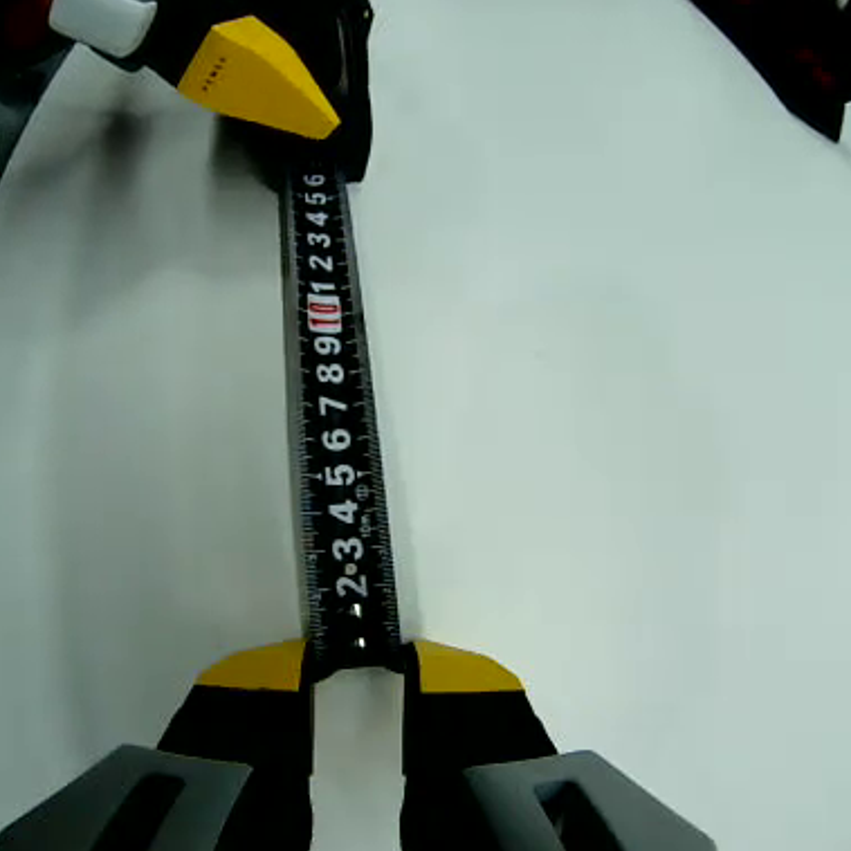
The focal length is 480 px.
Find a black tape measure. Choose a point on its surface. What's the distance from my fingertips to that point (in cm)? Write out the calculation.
Where the fingertips would meet: pixel (373, 622), depth ≈ 12.5 cm
Black tape measure: pixel (351, 609), depth ≈ 10.9 cm
Forward = object depth - fingertip depth = 10.9 - 12.5 = -1.6 cm
Right of the fingertips ≈ -0.6 cm
Down from the fingertips ≈ -1.1 cm
Straight-line distance = sqrt(forward^2 + right^2 + down^2) = sqrt((-1.6)^2 + (-0.6)^2 + (-1.1)^2) = 2.0 cm
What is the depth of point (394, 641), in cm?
10.8
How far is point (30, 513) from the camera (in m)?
0.139
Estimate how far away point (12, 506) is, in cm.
14.0
